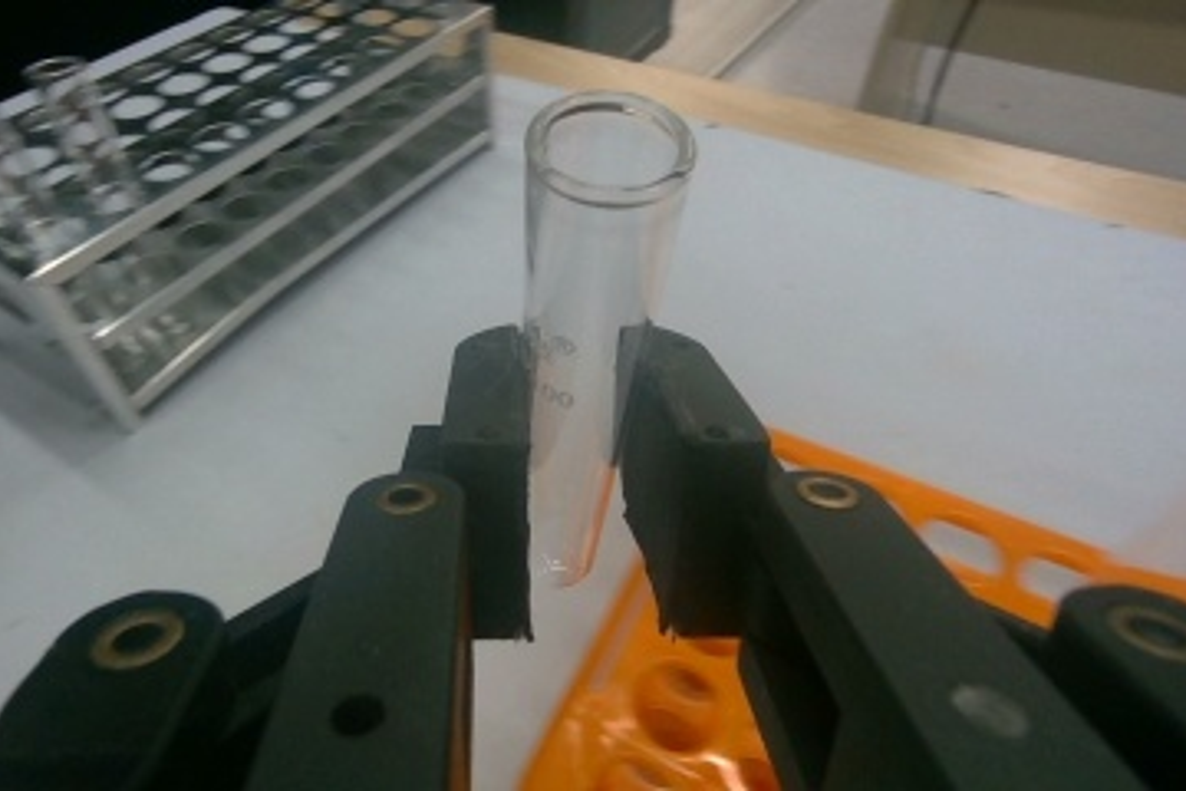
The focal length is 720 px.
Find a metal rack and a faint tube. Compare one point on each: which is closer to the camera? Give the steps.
Metal rack: pixel (308, 110), depth ≈ 27.6 cm
Faint tube: pixel (84, 130), depth ≈ 22.4 cm
Depths: 22.4 < 27.6
Closer: faint tube
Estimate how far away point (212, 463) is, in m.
0.252
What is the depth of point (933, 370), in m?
0.275
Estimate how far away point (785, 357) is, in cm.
28.1
